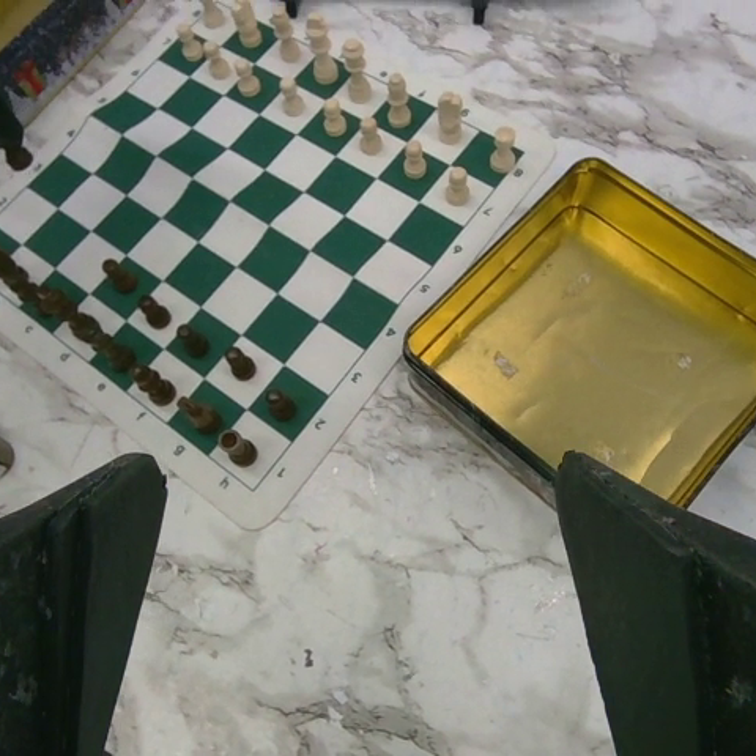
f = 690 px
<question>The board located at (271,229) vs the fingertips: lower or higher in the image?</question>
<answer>In the image, the board located at (271,229) appears higher than the fingertips.</answer>
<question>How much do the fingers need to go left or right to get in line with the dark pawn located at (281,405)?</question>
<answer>The off-center distance of the dark pawn located at (281,405) from the gripper centerline is 5.4 cm left.</answer>
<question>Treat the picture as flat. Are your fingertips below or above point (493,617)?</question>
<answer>In the picture, the fingertips are above point (493,617).</answer>
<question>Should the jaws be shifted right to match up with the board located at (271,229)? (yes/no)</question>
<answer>No</answer>
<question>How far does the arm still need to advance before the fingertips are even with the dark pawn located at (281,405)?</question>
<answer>Only counting the approach direction, the dark pawn located at (281,405) is forward of the fingertip plane by 17.3 cm.</answer>
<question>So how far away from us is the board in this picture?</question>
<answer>From the lens, the board is about 47.4 cm away.</answer>
